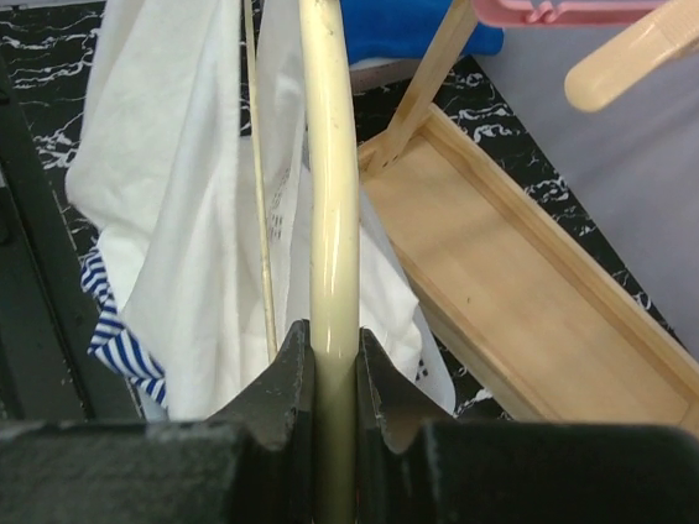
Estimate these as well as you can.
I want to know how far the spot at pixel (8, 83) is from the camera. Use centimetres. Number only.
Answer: 58.6
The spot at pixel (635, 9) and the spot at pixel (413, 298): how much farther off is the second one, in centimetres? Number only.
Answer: 9.2
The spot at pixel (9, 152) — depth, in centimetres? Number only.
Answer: 54.9
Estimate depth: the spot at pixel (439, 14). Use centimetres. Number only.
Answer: 65.9
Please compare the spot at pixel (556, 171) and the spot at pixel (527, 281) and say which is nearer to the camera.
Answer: spot at pixel (527, 281)
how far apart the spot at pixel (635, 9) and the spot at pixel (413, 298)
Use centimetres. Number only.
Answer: 25.7
